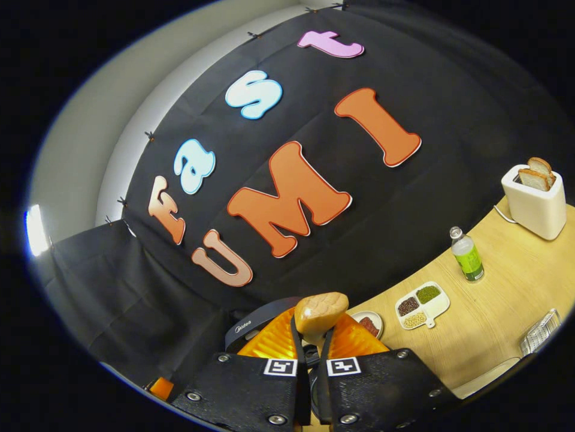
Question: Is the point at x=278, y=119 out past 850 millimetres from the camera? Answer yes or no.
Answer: No.

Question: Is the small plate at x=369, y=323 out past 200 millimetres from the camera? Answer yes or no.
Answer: Yes.

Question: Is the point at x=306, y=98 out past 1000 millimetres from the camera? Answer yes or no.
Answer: No.

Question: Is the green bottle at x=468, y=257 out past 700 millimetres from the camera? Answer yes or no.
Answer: No.

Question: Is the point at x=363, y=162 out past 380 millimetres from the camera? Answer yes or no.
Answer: Yes.

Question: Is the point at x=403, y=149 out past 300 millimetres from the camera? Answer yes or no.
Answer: Yes.

